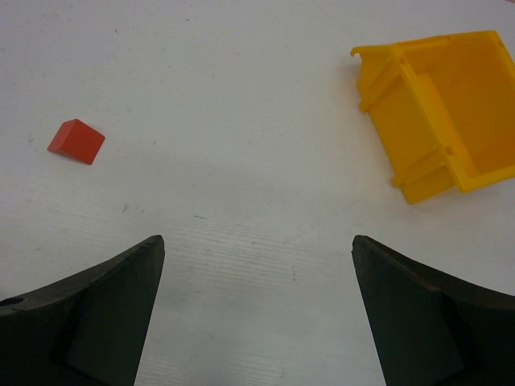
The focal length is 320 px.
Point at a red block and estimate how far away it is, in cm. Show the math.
Position in the image: (76, 141)
Edge pixels: (69, 156), (86, 125)
Apparent size = sqrt((86 - 69)^2 + (156 - 125)^2) = 35 px
True size ≈ 3.0 cm
Distance from the camera = focal length * true size / apparent size = 320 * 3.0 / 35 = 27.4 cm
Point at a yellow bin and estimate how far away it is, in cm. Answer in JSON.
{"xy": [438, 92], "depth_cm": 35.6}
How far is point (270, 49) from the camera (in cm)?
33.2
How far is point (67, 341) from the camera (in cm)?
7.4
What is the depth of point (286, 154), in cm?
30.1
